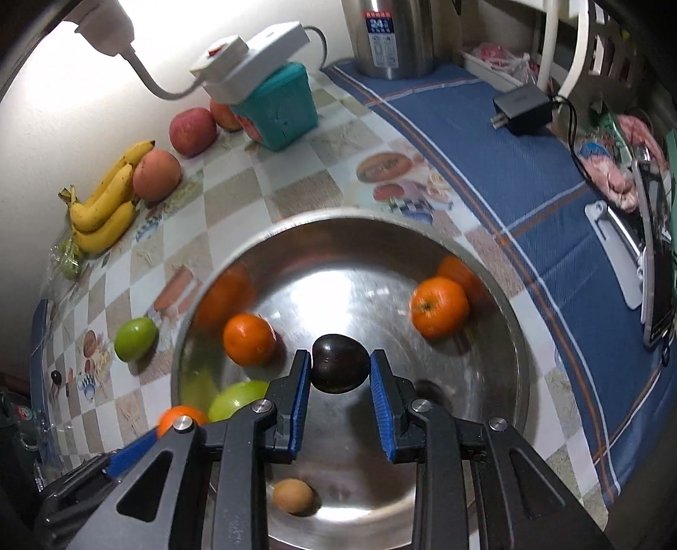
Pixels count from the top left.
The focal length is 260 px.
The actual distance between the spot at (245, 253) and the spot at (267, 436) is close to 5.5 inches.
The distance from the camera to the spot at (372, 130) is 9.4 inches.
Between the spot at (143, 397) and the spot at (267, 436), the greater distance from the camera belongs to the spot at (143, 397).
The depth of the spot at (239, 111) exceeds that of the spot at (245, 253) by 1.3 inches.
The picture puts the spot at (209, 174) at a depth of 10.8 inches.
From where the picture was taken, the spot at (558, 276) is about 6.0 inches away.
